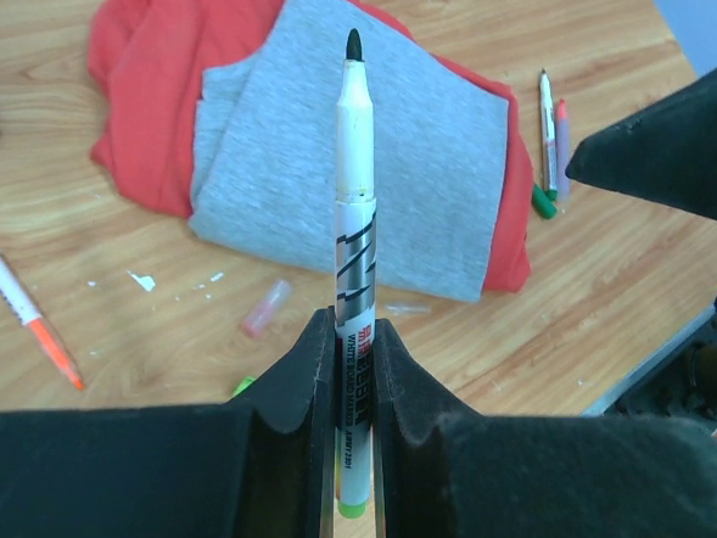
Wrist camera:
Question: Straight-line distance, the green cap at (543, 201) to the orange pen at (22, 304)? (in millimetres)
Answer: Straight line: 371 mm.

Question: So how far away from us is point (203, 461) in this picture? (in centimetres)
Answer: Estimated at 3.7 cm.

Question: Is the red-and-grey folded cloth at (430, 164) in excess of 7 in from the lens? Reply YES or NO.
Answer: YES

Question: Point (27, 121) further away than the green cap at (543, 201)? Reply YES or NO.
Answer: NO

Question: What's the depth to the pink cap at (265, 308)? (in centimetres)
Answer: Roughly 29.8 cm from the viewpoint.

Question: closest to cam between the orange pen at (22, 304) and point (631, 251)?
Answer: Going with the orange pen at (22, 304).

